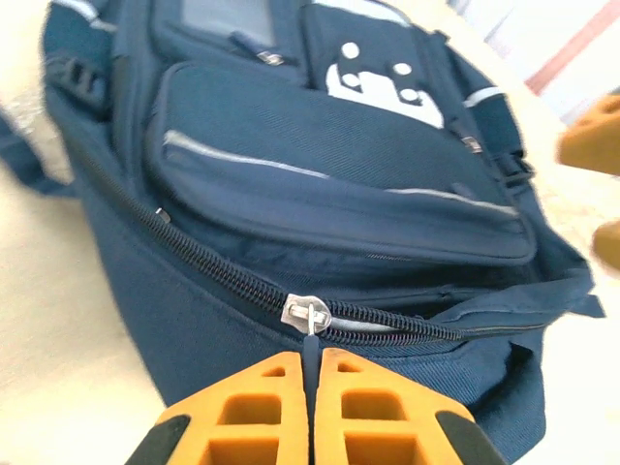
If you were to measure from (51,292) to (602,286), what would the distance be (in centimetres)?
50.7

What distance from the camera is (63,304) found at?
0.751 feet

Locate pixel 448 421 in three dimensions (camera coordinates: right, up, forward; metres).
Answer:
(0.023, -0.031, 0.060)

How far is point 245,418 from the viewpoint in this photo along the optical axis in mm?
73

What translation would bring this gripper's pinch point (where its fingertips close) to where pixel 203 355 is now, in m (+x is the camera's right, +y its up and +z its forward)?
(-0.042, -0.016, 0.058)

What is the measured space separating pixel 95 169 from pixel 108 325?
0.11 m

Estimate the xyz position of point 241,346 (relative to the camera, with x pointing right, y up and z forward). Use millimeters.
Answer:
(-25, -45, 146)

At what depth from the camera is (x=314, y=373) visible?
0.08m

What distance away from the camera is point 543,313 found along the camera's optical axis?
21.7 centimetres

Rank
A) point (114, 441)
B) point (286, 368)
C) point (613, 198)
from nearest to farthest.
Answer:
point (286, 368) → point (114, 441) → point (613, 198)

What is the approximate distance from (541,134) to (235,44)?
1.433 feet

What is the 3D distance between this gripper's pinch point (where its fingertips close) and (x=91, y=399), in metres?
0.18

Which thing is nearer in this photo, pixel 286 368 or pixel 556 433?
pixel 286 368

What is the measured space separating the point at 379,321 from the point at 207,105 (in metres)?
0.17

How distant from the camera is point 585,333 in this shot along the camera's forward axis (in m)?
0.36

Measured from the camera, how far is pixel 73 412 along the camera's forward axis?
205 millimetres

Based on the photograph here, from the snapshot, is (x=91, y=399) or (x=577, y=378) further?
(x=577, y=378)

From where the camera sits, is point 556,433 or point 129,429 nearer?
point 129,429

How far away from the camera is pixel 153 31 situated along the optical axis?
0.28 meters

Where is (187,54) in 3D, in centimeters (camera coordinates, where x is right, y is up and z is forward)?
(-8.7, 12.9, 27.6)

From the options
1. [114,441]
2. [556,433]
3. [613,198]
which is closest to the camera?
[114,441]

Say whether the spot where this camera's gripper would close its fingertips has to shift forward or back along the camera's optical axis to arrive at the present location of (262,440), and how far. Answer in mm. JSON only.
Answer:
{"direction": "back", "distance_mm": 35}

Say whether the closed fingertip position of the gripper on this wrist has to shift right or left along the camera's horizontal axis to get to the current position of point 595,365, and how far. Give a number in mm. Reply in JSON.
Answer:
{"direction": "right", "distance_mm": 266}

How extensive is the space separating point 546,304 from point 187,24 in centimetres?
32.0

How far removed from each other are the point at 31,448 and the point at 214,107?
20.9 cm

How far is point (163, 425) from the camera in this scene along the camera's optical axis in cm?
6.1

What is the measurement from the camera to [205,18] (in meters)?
0.31
